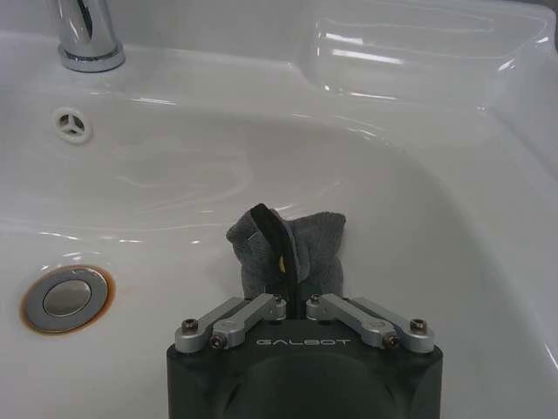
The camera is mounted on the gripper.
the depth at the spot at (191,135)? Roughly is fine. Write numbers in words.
Twenty-seven centimetres.

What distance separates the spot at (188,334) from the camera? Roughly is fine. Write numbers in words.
Eleven centimetres.

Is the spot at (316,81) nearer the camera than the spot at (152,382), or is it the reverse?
The spot at (152,382).

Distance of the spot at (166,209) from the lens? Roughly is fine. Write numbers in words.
Thirty centimetres.

